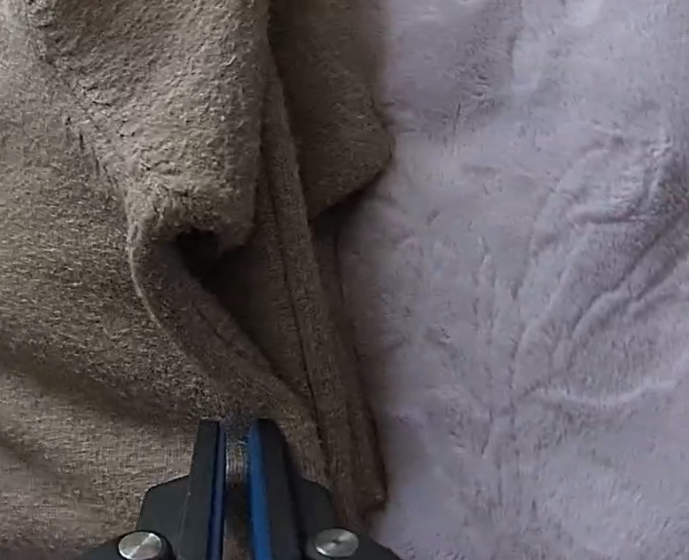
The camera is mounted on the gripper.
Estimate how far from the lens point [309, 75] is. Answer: Roughly 12.7 cm
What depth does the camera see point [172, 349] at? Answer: Roughly 11.2 cm
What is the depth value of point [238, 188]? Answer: Roughly 10.6 cm
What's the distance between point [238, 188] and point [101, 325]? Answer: Roughly 4.6 cm
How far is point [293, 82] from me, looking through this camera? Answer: Roughly 12.7 cm
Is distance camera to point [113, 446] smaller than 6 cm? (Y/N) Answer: N
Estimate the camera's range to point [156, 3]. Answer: Roughly 11.3 cm
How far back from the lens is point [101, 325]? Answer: Roughly 11.5 cm
